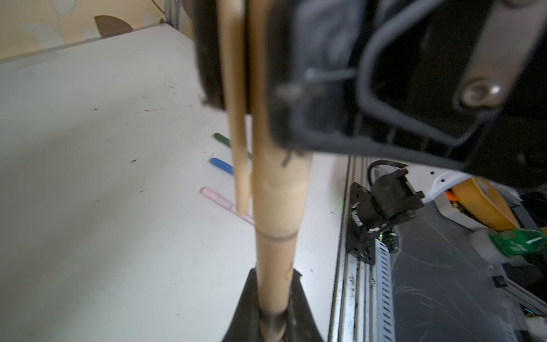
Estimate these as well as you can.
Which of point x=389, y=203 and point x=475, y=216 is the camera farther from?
point x=475, y=216
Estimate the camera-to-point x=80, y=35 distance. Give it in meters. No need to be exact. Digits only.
0.44
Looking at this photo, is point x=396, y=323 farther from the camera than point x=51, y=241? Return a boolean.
true
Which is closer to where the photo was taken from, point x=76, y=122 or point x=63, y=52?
point x=76, y=122
